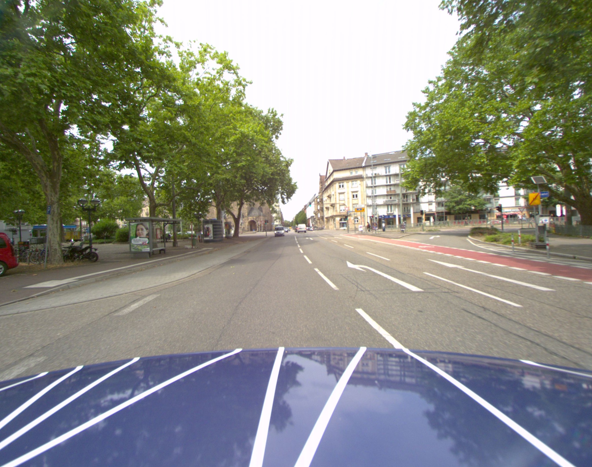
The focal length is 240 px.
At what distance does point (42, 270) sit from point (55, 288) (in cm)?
555

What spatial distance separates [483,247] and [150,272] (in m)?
18.2

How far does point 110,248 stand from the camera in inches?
998

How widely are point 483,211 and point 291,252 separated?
2729 inches

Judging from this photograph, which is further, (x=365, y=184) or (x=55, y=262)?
(x=365, y=184)

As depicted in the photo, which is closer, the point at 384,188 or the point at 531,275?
the point at 531,275

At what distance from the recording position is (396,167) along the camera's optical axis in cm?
6888

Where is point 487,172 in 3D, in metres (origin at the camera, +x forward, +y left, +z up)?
(26.66, -20.14, 6.47)

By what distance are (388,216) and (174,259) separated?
69.5m

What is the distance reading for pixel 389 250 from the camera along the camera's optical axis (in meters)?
14.5

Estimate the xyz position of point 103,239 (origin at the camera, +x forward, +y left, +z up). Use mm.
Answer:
(35116, 29461, -872)

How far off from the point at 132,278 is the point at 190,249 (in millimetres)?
12021

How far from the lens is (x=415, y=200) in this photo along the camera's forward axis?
6692 cm

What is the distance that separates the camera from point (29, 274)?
976 centimetres

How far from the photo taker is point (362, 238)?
1081 inches

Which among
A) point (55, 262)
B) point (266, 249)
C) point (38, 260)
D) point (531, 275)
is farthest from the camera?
point (266, 249)

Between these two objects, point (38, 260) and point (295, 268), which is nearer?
point (295, 268)

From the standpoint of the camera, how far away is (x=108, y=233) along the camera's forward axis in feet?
119

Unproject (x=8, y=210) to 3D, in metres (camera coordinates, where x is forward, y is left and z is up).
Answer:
(27.78, 35.83, 2.88)

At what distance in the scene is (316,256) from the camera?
13.2 m

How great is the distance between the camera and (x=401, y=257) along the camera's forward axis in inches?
469

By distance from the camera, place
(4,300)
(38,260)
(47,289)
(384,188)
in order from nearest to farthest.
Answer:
(4,300) < (47,289) < (38,260) < (384,188)

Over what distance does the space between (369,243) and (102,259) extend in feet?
63.3
